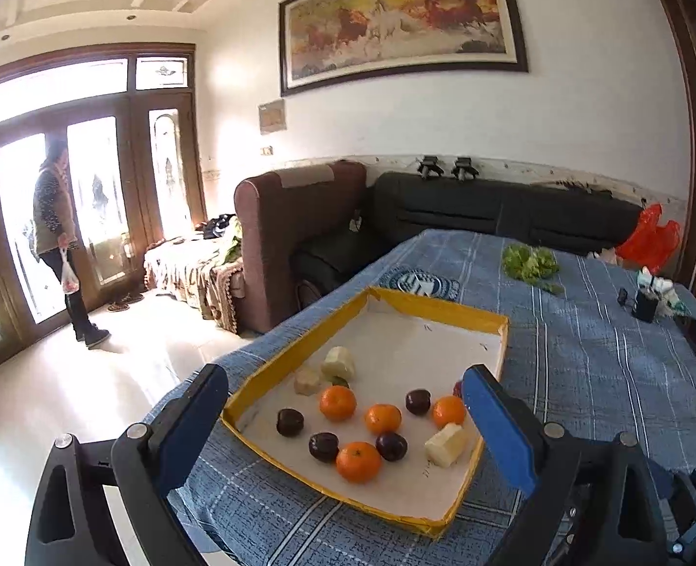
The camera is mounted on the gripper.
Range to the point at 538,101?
1.27 m
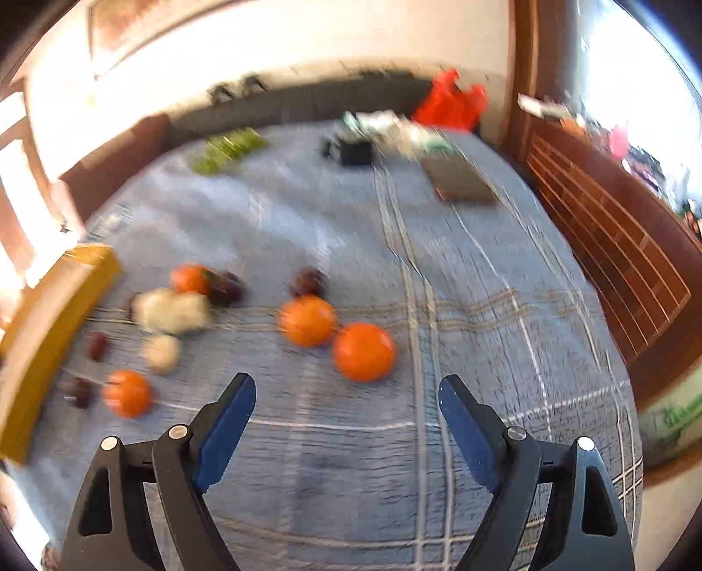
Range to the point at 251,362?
0.18 m
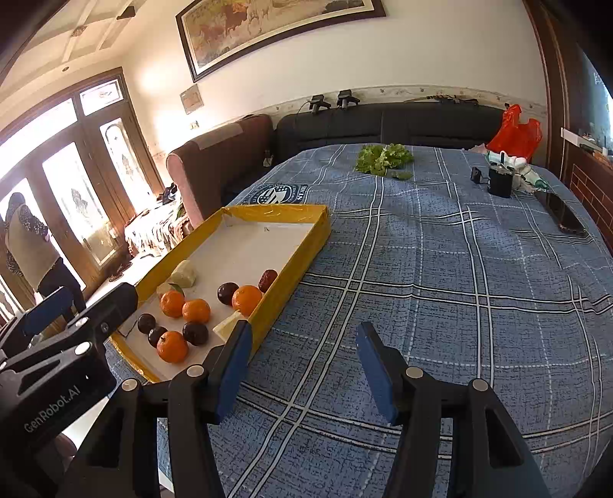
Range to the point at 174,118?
2.11 m
